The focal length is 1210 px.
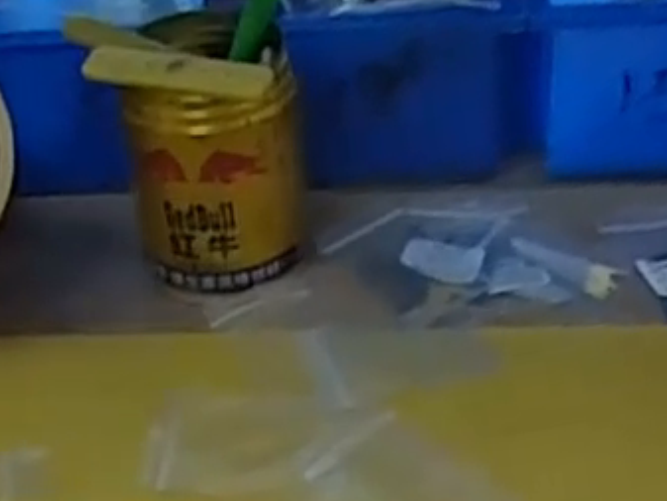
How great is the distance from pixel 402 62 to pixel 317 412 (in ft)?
0.49

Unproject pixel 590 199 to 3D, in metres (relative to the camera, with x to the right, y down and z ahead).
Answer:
(0.102, -0.020, 0.493)

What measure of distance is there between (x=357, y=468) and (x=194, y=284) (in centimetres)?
11.6

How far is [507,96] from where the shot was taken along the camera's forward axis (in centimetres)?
48.4

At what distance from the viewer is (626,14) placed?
0.46 m

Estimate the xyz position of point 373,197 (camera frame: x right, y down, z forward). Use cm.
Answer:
(1.6, -2.2, 49.2)

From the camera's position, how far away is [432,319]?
0.43 metres

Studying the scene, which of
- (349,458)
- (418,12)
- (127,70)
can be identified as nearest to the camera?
(349,458)

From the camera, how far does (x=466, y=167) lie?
19.79 inches

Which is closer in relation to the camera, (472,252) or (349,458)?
(349,458)

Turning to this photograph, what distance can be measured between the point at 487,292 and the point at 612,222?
0.07 m

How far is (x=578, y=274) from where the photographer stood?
17.80 inches

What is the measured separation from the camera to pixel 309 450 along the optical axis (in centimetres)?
37.0

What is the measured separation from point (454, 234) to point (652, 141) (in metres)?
0.09

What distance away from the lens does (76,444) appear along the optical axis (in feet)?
1.25

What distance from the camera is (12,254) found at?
482 mm

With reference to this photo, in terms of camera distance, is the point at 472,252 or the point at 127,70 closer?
the point at 127,70

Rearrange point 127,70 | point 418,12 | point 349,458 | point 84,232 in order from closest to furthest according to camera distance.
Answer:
1. point 349,458
2. point 127,70
3. point 418,12
4. point 84,232

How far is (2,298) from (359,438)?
161mm

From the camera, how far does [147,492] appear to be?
36.2cm

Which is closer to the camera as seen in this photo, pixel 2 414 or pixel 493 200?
pixel 2 414

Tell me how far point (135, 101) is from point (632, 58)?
0.626ft

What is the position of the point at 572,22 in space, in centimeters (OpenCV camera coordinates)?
(9.0, -8.6, 46.7)
